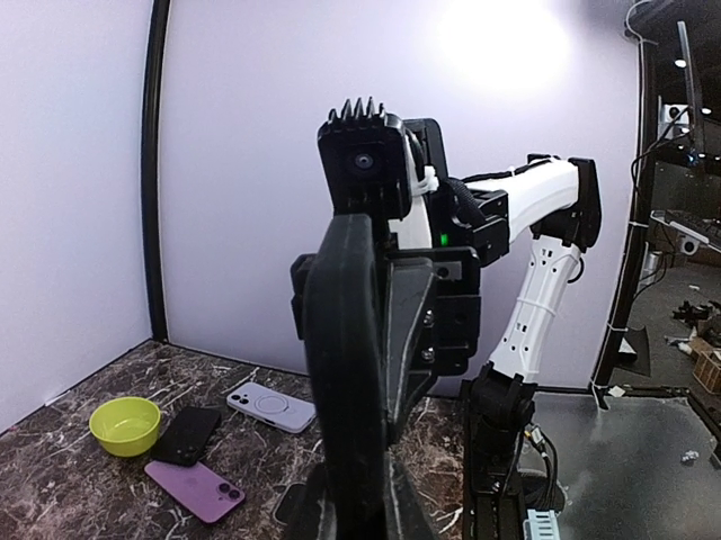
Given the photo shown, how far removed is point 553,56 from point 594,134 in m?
0.156

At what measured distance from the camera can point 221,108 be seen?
72.7 cm

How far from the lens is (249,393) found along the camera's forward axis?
0.645m

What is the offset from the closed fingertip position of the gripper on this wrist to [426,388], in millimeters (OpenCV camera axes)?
(34, 3, 89)

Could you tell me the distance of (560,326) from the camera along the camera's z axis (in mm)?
668

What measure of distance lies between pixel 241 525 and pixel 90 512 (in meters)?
0.202

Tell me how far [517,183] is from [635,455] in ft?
1.684

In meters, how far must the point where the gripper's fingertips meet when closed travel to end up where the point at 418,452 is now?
0.503

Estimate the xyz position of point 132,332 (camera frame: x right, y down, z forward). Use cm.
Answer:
(-51.5, 14.3, 80.3)

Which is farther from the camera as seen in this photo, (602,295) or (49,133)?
(602,295)

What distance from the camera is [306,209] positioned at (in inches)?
28.93

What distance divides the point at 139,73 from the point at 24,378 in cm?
68.0

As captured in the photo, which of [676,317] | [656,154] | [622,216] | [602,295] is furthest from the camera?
[676,317]

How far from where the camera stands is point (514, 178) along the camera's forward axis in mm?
375

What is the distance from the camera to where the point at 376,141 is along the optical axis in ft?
0.506

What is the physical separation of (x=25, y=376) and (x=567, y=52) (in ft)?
3.706

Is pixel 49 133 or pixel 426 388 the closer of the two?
pixel 426 388

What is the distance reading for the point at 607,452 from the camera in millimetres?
493

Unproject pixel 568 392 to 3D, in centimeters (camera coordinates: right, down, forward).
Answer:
(44.2, 24.5, 67.7)

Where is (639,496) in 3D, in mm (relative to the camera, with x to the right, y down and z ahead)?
(421, 329, 387)

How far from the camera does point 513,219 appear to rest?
1.097 feet

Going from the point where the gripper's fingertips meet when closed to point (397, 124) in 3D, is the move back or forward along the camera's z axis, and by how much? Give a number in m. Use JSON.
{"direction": "forward", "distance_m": 0.063}

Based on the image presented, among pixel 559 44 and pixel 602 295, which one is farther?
pixel 602 295

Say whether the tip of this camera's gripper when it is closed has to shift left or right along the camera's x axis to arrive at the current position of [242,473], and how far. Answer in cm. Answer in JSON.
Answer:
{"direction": "left", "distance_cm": 15.3}

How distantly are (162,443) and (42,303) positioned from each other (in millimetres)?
352

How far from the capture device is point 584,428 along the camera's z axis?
561mm

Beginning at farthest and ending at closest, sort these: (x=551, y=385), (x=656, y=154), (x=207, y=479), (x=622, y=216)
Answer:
(x=551, y=385)
(x=622, y=216)
(x=656, y=154)
(x=207, y=479)
